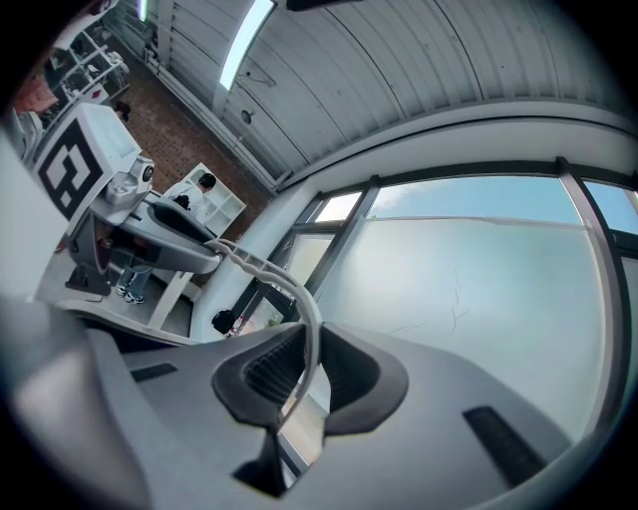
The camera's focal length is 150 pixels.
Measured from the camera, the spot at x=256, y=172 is 2375 mm away.
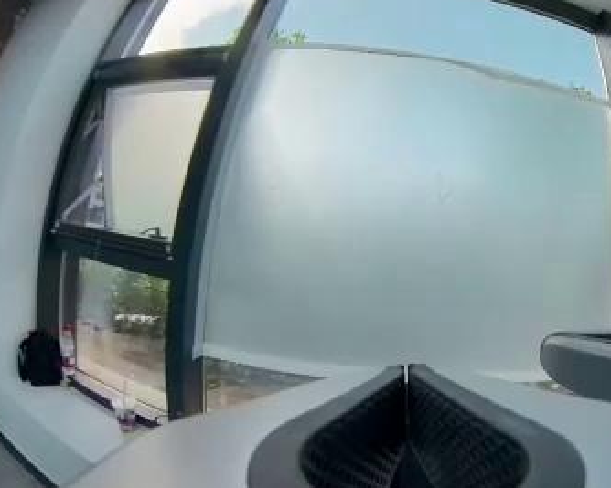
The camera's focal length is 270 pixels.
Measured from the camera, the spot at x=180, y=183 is 1126 mm away.
